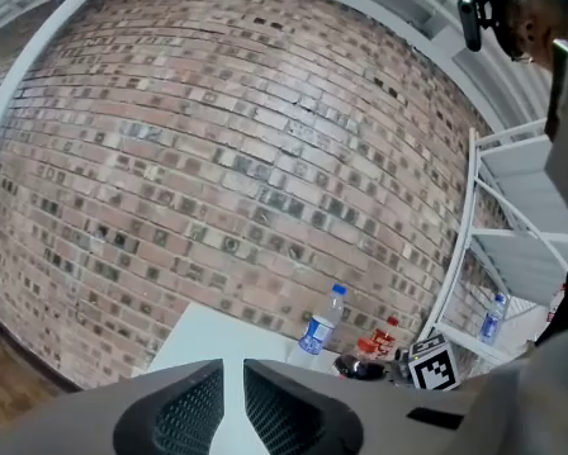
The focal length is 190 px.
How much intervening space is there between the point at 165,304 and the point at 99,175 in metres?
0.497

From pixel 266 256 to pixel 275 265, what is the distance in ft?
0.129

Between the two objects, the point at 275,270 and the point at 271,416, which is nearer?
the point at 271,416

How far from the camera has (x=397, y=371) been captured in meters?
0.246

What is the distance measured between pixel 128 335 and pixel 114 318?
7.8 centimetres

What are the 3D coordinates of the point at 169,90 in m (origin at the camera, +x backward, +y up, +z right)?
(-0.521, 0.490, -0.355)

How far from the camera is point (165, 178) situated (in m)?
0.509

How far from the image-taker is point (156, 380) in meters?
0.055

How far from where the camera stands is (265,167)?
1.924ft

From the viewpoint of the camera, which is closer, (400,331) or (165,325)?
(165,325)

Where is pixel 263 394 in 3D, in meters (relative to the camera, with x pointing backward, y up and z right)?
(-0.073, -0.082, -0.006)

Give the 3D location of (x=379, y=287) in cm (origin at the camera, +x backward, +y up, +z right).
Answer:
(-67.2, -20.5, 35.6)

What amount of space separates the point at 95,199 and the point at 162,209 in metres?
0.258

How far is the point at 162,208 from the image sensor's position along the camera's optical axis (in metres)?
0.503

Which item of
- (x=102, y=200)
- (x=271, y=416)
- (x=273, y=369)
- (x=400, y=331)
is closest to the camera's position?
(x=271, y=416)

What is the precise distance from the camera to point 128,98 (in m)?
0.483

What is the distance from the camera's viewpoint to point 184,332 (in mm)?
341

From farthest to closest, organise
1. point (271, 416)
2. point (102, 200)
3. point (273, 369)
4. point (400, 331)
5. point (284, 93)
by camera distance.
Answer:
1. point (400, 331)
2. point (284, 93)
3. point (102, 200)
4. point (273, 369)
5. point (271, 416)

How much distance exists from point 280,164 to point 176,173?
0.319 metres

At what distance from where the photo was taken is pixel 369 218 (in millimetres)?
667

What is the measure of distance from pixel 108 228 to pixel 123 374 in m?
0.575

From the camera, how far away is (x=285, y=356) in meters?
0.464

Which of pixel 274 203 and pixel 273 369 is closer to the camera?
pixel 273 369
